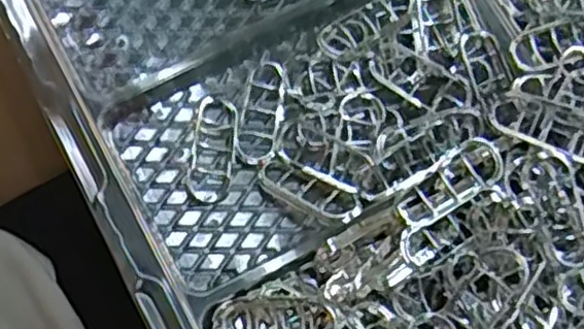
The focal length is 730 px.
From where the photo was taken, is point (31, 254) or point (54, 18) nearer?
point (54, 18)

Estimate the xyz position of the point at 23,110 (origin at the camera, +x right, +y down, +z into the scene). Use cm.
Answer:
(-20.0, -4.0, 52.5)

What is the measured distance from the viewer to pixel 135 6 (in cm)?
37.2

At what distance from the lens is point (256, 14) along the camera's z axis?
37.8 cm

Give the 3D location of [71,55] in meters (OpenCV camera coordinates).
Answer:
(-0.112, -0.056, 0.362)

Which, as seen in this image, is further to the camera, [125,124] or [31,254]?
[31,254]

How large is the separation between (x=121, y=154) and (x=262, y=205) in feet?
0.242

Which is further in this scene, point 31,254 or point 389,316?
point 31,254

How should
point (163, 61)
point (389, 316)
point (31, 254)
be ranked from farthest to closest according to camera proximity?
point (31, 254) > point (163, 61) > point (389, 316)

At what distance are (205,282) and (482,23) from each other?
0.191m

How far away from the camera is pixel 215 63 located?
0.365 metres

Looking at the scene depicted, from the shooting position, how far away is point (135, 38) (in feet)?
1.210

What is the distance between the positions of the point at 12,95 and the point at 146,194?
8.99 inches

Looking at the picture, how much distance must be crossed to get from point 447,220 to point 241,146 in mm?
104

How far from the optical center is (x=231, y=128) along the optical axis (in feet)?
1.180

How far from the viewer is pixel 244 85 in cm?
36.6

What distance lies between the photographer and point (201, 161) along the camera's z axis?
14.01 inches

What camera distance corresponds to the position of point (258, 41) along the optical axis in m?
0.371

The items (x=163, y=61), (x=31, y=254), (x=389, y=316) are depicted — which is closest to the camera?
(x=389, y=316)

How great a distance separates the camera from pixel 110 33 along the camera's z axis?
36.8cm

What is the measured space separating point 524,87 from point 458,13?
2.03 inches

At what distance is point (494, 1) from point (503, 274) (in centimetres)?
14.3

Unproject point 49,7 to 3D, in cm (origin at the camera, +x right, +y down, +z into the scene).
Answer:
(-12.5, -8.1, 36.6)
